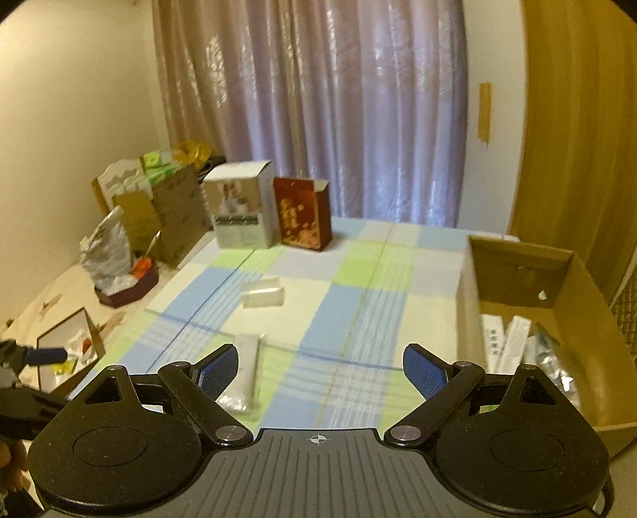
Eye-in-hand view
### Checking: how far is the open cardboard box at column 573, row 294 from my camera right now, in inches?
Approximately 14.1 inches.

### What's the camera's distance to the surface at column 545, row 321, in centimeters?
Looks like 41.7 centimeters.

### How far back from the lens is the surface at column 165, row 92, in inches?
The surface at column 165, row 92 sits about 59.1 inches away.

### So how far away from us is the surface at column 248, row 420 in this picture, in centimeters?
It's 34.4 centimeters away.

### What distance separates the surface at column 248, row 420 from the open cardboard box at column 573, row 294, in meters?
About 0.536 meters apart.

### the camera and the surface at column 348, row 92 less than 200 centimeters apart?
yes

